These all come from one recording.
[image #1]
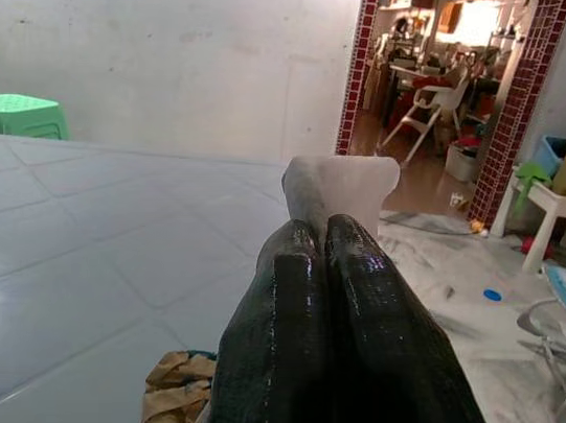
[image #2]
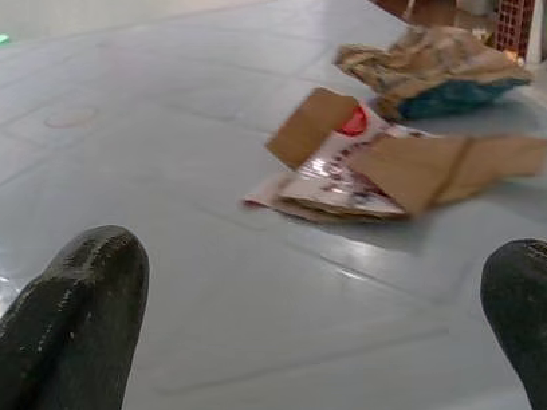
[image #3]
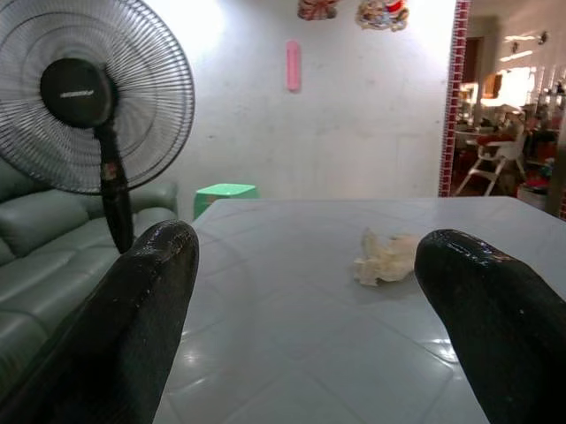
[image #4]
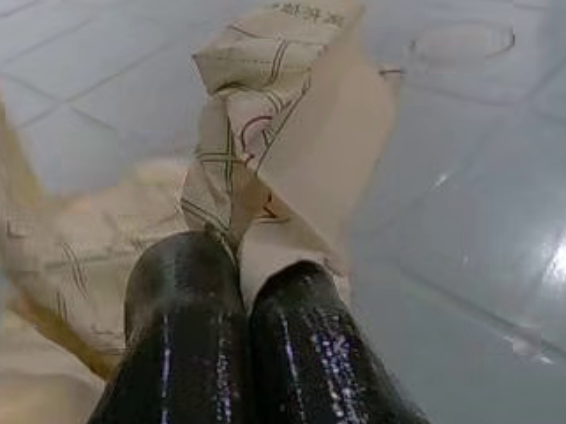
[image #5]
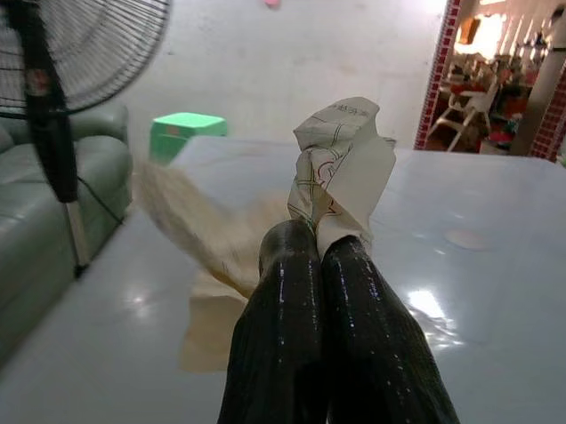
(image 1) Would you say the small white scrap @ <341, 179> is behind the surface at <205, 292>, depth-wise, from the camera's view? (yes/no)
no
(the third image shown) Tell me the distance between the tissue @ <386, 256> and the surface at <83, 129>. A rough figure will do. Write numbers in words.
sixty-four centimetres
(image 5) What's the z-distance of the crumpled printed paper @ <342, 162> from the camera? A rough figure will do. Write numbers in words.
eleven centimetres
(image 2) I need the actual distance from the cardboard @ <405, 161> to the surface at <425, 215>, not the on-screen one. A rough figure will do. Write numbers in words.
five centimetres
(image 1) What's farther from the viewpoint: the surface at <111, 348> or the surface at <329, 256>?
the surface at <111, 348>
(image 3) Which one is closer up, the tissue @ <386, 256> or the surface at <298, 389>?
the surface at <298, 389>
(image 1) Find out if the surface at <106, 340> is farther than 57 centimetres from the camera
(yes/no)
no
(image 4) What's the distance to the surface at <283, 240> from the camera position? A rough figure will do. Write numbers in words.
nine centimetres
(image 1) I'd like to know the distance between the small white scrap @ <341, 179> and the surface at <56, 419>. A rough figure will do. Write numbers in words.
twenty-one centimetres
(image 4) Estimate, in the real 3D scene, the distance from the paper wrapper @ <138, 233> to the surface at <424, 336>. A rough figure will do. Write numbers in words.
ten centimetres
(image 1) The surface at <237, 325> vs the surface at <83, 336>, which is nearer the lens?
the surface at <237, 325>
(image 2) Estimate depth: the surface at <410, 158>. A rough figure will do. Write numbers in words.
thirty-five centimetres
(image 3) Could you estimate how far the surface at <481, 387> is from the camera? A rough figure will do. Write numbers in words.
eight centimetres
